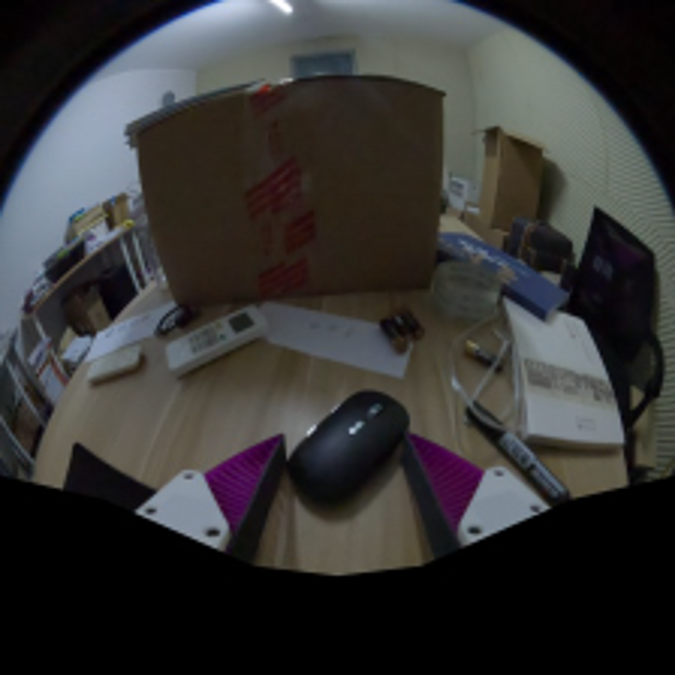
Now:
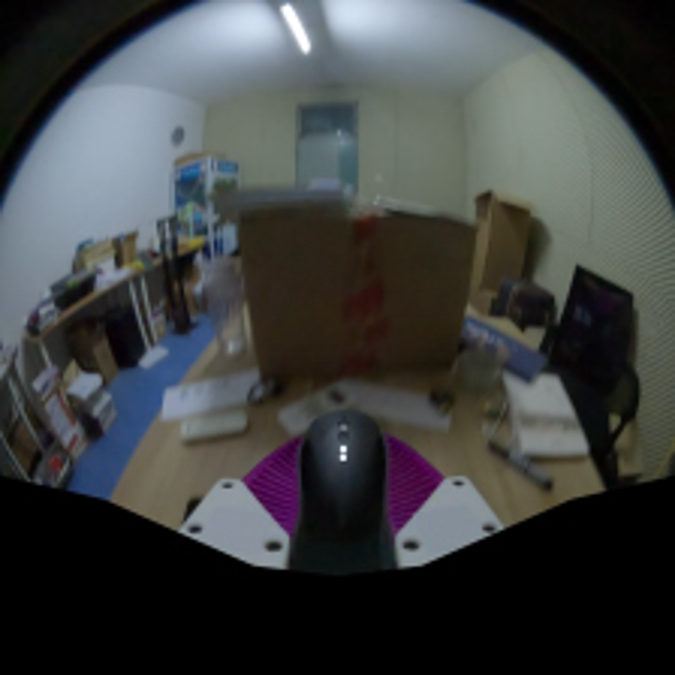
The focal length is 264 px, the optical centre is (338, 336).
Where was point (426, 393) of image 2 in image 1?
[376, 321]
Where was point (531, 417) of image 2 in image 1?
[546, 371]
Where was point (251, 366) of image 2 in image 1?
[177, 295]
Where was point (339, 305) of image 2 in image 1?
[242, 199]
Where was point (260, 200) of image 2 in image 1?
[165, 113]
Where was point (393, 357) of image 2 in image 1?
[333, 268]
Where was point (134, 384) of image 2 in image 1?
hidden
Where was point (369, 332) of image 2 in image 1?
[290, 233]
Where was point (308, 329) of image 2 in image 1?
[212, 237]
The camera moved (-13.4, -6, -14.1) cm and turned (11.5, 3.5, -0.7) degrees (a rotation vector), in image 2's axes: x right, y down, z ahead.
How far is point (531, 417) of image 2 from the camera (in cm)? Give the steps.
In image 1: (546, 371)
Lens distortion: too large to triangulate
Depth by eye ≈ 35.7 cm
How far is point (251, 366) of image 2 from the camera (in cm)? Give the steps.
In image 1: (177, 295)
Lens distortion: too large to triangulate
Depth by eye ≈ 54.6 cm
